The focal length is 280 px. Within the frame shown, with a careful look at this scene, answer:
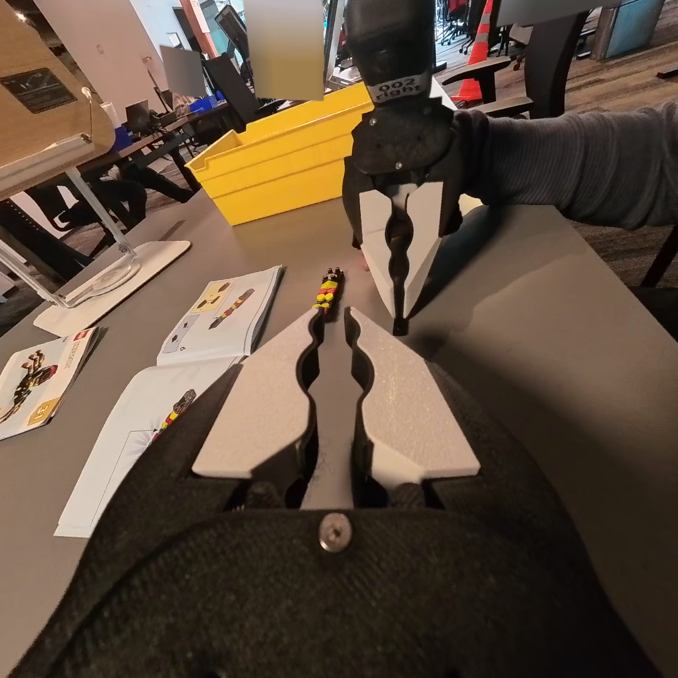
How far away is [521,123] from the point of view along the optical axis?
26.0 cm

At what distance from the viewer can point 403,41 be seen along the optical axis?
0.470 feet

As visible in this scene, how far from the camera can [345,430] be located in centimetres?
17.9

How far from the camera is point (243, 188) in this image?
0.43m

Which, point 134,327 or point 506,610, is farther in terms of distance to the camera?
point 134,327

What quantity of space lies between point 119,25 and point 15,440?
26.455 feet

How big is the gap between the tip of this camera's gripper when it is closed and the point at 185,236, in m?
0.49

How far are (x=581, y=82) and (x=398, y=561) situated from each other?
157.13 inches

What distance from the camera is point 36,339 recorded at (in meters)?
0.40

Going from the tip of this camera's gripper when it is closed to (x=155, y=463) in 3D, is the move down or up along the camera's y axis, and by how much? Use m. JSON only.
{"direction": "down", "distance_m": 0.044}

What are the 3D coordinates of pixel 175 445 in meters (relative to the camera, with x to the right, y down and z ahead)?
(-0.040, 0.026, 0.069)

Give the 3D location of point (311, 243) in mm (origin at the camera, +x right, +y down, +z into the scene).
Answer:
(-35, -121, 362)

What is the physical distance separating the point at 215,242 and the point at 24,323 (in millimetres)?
325

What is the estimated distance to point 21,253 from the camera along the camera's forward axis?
6.770 ft

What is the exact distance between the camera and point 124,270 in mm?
456

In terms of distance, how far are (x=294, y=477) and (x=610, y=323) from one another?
21.4cm

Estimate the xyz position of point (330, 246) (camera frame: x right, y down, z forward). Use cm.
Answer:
(-1.0, -11.2, 34.5)

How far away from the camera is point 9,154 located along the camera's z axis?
33.9cm

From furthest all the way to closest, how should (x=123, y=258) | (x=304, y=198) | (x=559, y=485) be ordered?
(x=123, y=258)
(x=304, y=198)
(x=559, y=485)

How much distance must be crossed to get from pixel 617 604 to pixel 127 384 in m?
0.35

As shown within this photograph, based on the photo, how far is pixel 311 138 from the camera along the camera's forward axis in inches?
14.73

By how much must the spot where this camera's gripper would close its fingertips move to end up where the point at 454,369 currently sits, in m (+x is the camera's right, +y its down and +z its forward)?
(0.075, 0.035, 0.034)

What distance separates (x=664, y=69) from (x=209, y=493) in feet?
12.86

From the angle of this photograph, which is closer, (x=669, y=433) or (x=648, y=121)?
(x=669, y=433)

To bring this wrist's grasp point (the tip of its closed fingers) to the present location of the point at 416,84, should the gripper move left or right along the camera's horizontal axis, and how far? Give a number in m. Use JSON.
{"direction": "right", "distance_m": 0.051}

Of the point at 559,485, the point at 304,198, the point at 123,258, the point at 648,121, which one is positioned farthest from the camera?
the point at 123,258

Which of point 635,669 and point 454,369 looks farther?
point 454,369
